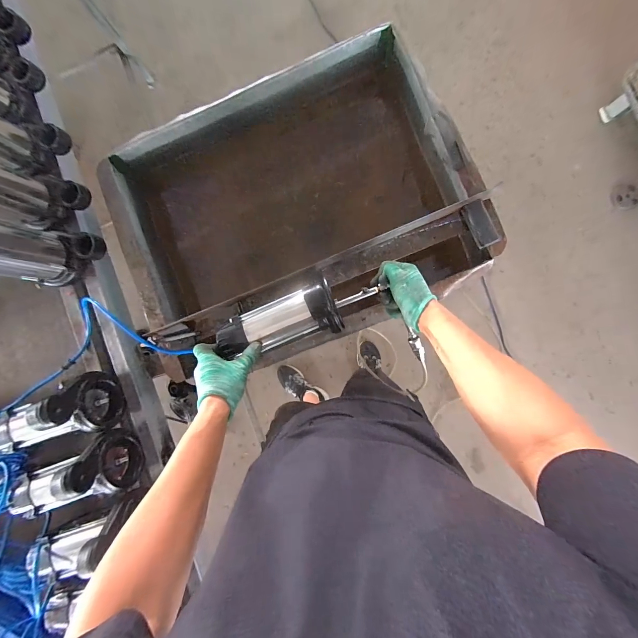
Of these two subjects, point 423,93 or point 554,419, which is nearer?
point 554,419

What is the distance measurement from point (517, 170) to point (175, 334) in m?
1.783

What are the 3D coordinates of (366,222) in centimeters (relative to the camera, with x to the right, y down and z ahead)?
(13.3, -27.4, 79.8)

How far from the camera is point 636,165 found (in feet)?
4.220

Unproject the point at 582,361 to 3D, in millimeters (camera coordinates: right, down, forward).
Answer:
(1226, 196, 1315)

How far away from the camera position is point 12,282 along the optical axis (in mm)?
662

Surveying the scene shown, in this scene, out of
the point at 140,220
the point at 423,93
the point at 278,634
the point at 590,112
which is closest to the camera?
the point at 278,634

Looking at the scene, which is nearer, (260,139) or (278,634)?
(278,634)

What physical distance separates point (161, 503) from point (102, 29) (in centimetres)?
199.8

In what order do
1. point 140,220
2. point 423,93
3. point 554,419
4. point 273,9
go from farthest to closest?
1. point 273,9
2. point 140,220
3. point 423,93
4. point 554,419

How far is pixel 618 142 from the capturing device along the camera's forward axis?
1.318m

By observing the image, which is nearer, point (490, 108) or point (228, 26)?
point (490, 108)

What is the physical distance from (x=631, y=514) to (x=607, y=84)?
6.405 feet

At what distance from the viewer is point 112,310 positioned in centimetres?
66.5

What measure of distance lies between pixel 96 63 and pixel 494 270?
7.199 ft

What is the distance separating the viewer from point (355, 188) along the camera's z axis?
2.548ft

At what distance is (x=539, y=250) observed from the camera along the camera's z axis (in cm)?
132.8

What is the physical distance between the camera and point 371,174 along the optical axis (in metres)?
0.771

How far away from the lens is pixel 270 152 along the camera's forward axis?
2.378 feet

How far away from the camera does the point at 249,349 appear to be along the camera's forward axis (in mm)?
500

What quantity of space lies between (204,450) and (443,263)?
0.691m

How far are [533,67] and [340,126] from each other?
133.1 cm

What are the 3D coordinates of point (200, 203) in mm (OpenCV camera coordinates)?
(-313, -304, 743)
